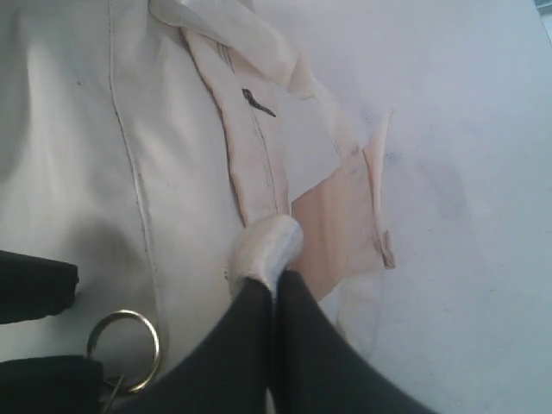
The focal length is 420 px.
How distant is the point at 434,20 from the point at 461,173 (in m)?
0.181

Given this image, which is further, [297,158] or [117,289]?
[297,158]

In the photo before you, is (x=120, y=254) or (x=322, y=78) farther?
(x=322, y=78)

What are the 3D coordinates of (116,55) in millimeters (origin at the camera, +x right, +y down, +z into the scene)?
(-138, -116, 371)

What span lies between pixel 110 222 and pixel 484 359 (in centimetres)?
31.5

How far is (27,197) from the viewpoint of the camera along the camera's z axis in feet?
1.057

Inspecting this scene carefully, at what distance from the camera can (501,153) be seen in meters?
0.408

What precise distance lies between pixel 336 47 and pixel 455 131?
152 mm

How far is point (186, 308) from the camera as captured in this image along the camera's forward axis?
30.7 centimetres

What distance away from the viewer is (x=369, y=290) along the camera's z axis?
1.214 feet

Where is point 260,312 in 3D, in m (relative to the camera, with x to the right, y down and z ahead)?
(-0.003, 0.026, 0.091)

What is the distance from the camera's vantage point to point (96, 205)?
32.3 centimetres

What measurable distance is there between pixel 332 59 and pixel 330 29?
0.130 ft

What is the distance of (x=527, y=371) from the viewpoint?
1.127 feet

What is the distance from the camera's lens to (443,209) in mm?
392

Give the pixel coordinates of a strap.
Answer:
[263,246]

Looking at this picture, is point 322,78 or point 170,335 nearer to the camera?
point 170,335

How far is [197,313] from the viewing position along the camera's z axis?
0.306m
